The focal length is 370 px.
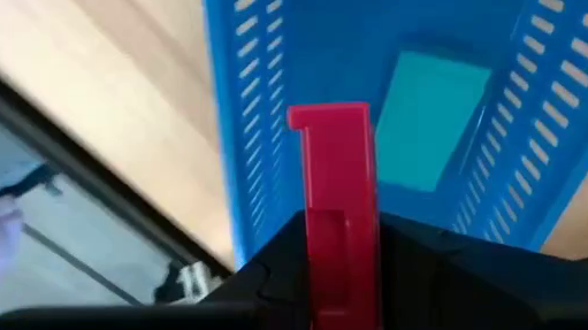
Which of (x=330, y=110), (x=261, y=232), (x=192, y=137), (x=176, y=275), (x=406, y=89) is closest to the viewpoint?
(x=330, y=110)

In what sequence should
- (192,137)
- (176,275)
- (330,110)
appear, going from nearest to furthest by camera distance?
(330,110)
(192,137)
(176,275)

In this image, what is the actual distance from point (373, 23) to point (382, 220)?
0.293ft

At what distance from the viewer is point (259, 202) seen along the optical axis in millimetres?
162

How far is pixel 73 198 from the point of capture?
23.6 centimetres

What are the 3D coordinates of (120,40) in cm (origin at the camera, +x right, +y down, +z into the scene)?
(-7.9, -5.7, 17.2)

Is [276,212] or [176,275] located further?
[176,275]

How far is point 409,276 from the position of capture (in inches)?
2.76

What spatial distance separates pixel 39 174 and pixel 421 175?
8.63 inches

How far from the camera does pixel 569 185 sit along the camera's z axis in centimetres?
11.2

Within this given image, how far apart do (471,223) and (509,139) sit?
0.161 ft

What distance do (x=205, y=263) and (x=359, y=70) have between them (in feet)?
0.58

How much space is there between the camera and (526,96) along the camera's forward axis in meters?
0.13

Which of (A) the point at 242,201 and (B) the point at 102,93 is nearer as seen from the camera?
(A) the point at 242,201

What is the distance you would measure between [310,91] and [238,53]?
0.06 meters

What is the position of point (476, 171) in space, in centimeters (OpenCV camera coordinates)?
(8.4, 0.3, 16.8)

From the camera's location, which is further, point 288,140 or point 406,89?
point 288,140

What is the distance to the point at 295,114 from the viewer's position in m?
0.07

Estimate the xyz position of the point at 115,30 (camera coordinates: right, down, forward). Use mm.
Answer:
(-80, -60, 169)

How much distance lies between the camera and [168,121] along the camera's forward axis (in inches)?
7.73

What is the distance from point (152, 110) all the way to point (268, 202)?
0.08m

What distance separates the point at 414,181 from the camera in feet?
0.55

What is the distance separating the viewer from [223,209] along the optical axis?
23.1 cm
